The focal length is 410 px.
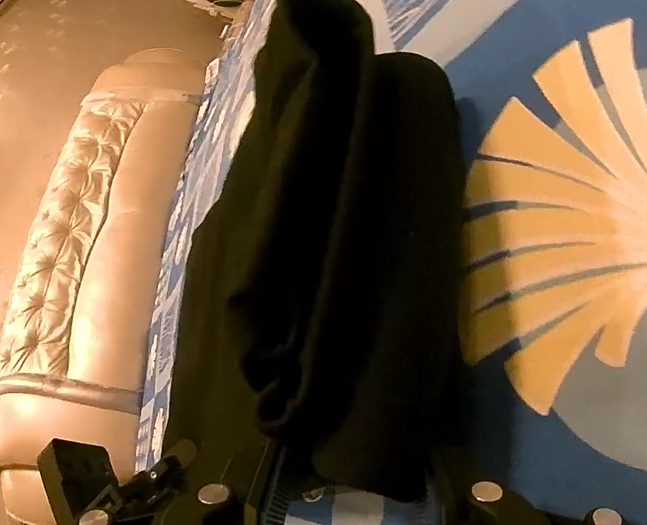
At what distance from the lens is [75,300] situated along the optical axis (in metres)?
1.16

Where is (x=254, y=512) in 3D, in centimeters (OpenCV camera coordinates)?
(-1.5, 4.9, 6.9)

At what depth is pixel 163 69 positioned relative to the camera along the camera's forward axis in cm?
166.0

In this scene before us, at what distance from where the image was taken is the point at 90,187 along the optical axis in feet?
4.50

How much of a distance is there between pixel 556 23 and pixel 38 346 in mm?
1426

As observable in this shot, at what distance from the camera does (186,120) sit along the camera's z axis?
1.59 m

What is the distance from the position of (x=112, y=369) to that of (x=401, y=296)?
1220 millimetres

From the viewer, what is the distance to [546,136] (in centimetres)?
11.5

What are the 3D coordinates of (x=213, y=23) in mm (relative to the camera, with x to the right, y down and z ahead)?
(-740, -1605, 2278)

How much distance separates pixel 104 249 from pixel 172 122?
626mm

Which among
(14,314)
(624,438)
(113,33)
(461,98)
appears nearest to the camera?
(624,438)

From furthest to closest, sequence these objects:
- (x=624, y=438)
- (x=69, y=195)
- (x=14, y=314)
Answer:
1. (x=69, y=195)
2. (x=14, y=314)
3. (x=624, y=438)

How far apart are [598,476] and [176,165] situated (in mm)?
1613

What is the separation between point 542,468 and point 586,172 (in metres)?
0.08

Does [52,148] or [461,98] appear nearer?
[461,98]

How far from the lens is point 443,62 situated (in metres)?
0.17

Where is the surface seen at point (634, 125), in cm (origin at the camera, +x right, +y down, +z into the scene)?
(8.4, -4.2, 8.3)

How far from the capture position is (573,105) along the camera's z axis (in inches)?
4.09

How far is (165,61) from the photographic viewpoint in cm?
170.0

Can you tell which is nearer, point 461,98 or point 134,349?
point 461,98

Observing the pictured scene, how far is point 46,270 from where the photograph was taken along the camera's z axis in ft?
3.92

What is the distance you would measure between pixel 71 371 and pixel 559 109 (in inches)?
51.90

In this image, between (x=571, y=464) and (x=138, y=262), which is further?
(x=138, y=262)
